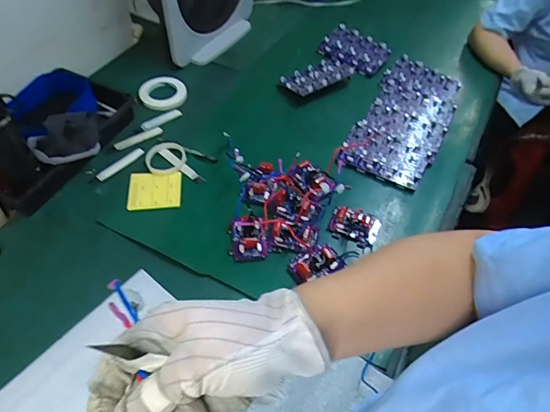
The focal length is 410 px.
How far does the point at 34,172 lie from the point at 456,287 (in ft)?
2.742

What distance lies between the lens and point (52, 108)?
1.070m

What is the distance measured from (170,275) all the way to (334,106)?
64.1 centimetres

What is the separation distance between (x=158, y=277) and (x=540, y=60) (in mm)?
1275

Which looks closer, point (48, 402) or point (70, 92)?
point (48, 402)

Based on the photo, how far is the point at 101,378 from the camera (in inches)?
8.78

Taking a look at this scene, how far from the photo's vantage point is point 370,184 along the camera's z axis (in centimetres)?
93.8

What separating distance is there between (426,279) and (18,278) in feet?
2.466

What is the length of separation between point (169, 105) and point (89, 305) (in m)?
0.554

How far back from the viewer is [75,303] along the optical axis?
751 millimetres

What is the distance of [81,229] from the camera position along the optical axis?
84.3 centimetres

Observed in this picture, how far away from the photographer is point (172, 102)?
1.083 m

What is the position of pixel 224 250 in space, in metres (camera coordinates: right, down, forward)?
(-0.100, 0.087, 0.814)

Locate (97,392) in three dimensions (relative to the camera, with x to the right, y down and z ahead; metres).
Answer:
(-0.094, 0.099, 0.220)

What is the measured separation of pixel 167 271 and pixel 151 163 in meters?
0.290

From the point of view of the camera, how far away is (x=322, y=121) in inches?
44.27

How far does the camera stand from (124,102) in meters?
1.018

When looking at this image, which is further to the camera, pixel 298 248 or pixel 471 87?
pixel 471 87

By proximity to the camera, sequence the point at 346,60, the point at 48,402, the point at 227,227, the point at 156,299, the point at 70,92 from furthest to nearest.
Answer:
the point at 346,60 → the point at 70,92 → the point at 227,227 → the point at 156,299 → the point at 48,402

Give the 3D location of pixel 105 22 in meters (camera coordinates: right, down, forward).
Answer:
(-0.459, -0.500, 1.125)

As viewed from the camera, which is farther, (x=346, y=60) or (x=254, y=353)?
(x=346, y=60)

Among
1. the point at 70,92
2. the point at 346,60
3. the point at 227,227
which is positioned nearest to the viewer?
the point at 227,227

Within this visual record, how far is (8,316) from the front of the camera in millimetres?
720
